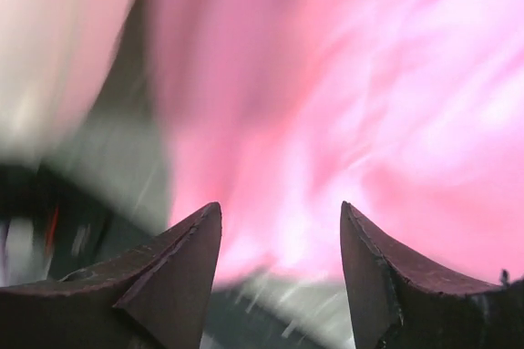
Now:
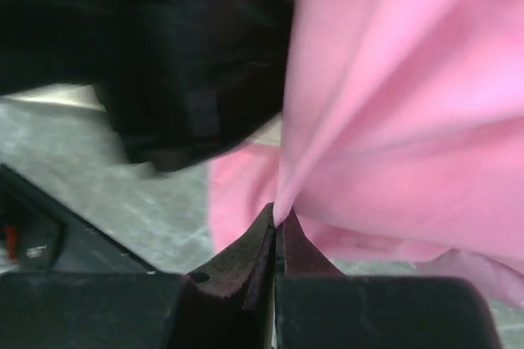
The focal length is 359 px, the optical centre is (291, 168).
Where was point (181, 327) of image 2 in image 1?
on the gripper
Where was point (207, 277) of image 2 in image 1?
on the gripper
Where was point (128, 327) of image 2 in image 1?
on the gripper
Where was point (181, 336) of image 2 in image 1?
on the gripper
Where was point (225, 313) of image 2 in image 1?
on the gripper
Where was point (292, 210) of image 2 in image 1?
on the gripper
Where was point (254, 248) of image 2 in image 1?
on the gripper
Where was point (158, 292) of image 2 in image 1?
on the gripper
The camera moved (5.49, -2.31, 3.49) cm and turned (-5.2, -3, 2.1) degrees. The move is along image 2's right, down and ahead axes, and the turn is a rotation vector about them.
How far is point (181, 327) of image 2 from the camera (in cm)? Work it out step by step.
Same point in image 1: it moves with the camera, so can't triangulate
Estimated depth ≈ 3.5 cm
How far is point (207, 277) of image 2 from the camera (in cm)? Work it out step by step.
Same point in image 1: it moves with the camera, so can't triangulate
Estimated depth ≈ 7.5 cm
